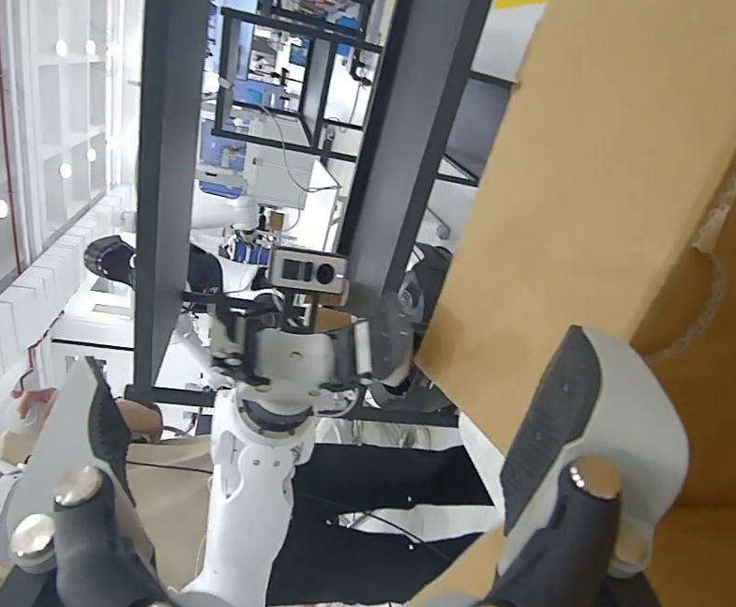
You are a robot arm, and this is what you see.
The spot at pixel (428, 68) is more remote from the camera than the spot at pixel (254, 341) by 27.9 centimeters.
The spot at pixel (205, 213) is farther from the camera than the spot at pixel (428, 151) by 97.3 centimeters.
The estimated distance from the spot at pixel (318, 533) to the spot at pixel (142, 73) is 81.4 centimeters.
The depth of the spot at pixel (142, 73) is 45.4 centimeters.
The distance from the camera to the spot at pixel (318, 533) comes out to 86.8 centimeters.
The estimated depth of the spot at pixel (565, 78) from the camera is 19.8 centimeters.
